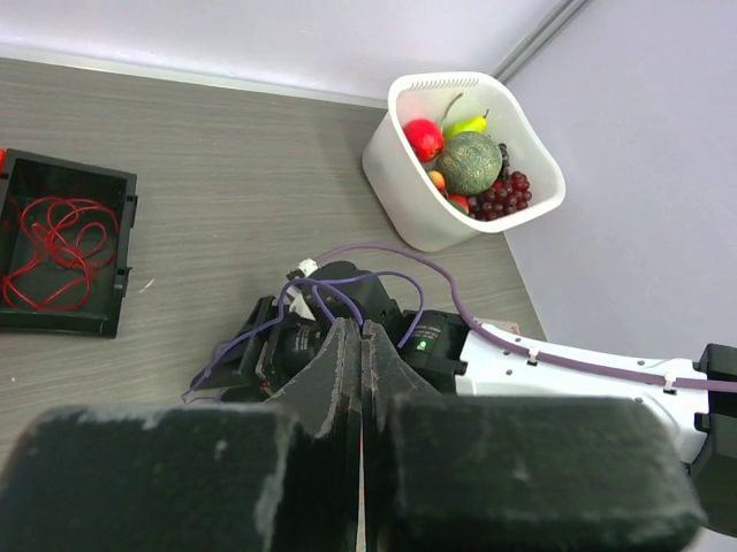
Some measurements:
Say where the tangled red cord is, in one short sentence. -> The tangled red cord is in the open black tray.
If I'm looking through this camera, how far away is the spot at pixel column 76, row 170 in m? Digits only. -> 0.481
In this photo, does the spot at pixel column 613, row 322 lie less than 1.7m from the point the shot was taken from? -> yes
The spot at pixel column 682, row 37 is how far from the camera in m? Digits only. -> 0.686
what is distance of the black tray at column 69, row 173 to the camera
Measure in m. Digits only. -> 0.482
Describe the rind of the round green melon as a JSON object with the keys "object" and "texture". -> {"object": "melon", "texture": "rough and mottled"}
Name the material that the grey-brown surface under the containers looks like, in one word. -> Wood
